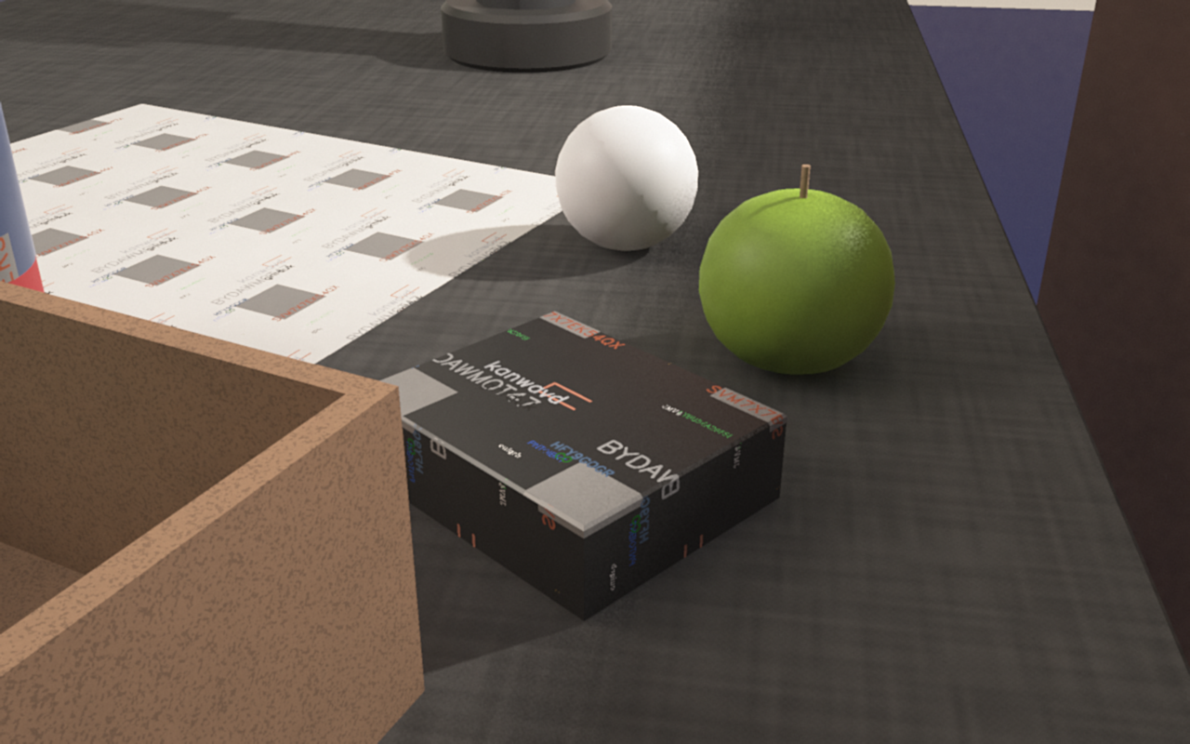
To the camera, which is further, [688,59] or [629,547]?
[688,59]

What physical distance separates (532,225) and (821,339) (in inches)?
7.21

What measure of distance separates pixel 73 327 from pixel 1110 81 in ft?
4.161

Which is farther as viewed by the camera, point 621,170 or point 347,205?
point 347,205

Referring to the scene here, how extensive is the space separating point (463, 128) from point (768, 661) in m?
0.431

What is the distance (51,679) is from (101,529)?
0.122 meters

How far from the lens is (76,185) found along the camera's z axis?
0.548 m

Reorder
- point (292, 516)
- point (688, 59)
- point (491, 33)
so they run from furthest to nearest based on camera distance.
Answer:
point (688, 59) > point (491, 33) > point (292, 516)

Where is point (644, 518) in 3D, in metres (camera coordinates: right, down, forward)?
(0.012, 0.034, 0.278)

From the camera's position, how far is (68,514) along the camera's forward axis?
0.912 ft

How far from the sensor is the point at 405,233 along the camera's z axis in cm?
49.5

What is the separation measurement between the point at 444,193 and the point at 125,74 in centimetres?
31.5

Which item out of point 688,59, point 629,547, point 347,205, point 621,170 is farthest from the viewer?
point 688,59

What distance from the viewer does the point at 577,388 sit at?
320mm

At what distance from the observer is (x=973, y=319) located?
0.423 metres

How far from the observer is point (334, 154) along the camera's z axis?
591 millimetres

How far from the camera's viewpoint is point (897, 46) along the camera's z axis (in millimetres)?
810

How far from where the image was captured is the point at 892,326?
417 mm

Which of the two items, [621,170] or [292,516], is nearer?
[292,516]

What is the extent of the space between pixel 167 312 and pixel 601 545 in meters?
0.228

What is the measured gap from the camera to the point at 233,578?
18.9cm

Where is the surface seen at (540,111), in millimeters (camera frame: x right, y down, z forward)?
(-31, -147, 664)

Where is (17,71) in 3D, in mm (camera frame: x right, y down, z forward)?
(-363, -189, 742)
